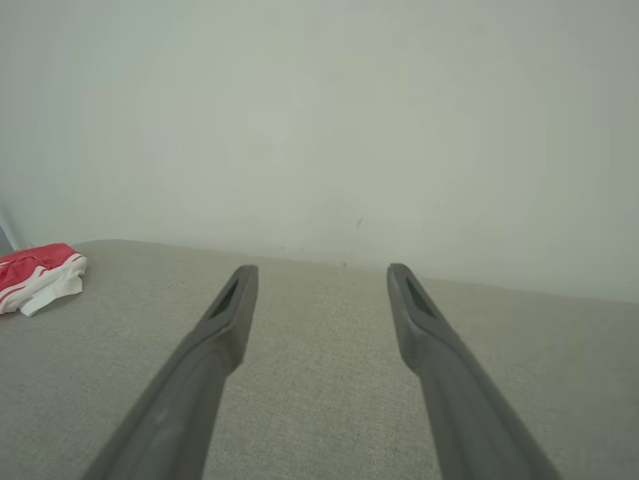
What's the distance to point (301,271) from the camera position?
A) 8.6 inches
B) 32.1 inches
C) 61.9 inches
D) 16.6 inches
D

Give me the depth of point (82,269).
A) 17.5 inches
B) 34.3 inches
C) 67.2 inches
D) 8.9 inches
A

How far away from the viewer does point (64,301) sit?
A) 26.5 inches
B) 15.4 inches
B

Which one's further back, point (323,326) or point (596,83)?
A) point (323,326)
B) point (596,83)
B

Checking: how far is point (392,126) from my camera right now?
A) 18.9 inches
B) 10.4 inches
A

